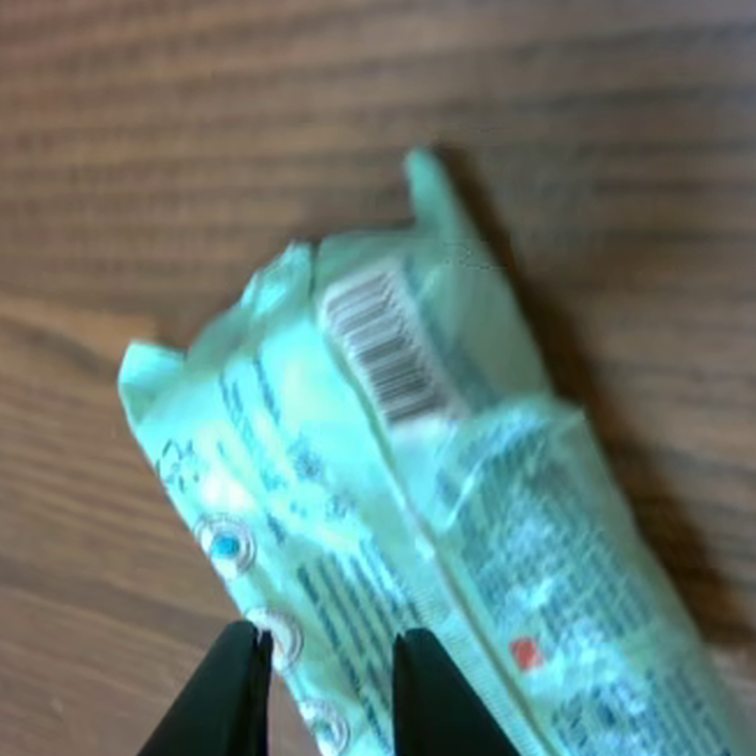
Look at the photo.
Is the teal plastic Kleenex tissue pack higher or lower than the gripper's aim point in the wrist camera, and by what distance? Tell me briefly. That's 0.017 m up, gripper frame.
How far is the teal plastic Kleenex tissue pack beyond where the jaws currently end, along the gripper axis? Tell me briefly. About 0.020 m along the axis.
